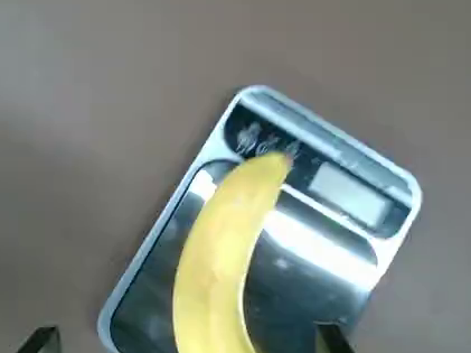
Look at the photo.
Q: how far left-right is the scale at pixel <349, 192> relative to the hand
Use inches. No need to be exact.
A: 4 in to the right
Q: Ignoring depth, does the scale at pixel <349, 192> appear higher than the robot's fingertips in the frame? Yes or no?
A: Yes
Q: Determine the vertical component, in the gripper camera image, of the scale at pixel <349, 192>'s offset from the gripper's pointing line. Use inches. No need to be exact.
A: 1 in up
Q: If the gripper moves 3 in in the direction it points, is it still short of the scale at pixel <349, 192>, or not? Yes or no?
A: Yes
